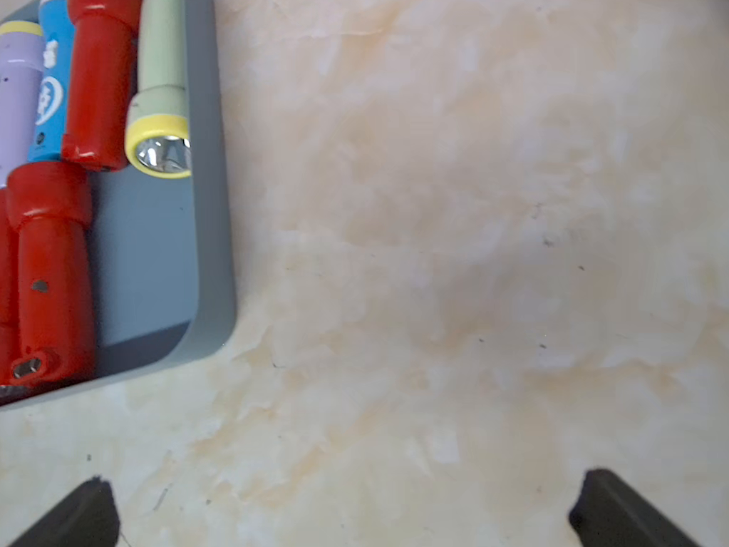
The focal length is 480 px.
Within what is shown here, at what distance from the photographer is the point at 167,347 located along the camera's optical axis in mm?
272

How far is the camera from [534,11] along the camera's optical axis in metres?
0.238

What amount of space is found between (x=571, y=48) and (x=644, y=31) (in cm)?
3.1

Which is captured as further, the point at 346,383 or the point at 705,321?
the point at 346,383

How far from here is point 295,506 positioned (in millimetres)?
229

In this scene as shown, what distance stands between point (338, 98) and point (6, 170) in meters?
0.228

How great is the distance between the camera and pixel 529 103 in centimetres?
22.9

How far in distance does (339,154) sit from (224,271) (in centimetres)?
8.6

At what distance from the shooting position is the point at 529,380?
205 millimetres

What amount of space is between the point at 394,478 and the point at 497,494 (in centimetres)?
4.3

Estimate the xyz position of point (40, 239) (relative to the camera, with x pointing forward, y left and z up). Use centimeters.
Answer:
(27.8, 19.2, 1.9)

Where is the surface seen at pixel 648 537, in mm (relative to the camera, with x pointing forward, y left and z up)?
(80, -45, -39)

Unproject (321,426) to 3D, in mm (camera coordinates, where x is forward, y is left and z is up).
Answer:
(232, 21, -67)

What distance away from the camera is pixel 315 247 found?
0.254 m

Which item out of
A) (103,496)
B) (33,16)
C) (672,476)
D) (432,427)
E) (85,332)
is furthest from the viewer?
(33,16)

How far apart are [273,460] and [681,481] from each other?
0.168m

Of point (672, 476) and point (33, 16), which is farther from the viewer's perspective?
point (33, 16)

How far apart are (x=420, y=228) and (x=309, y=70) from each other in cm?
11.9

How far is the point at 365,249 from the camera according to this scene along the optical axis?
9.58 inches

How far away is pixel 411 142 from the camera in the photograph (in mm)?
247

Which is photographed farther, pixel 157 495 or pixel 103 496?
pixel 157 495

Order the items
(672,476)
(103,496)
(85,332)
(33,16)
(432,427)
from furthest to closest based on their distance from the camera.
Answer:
1. (33,16)
2. (85,332)
3. (432,427)
4. (672,476)
5. (103,496)

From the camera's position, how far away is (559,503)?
193 mm
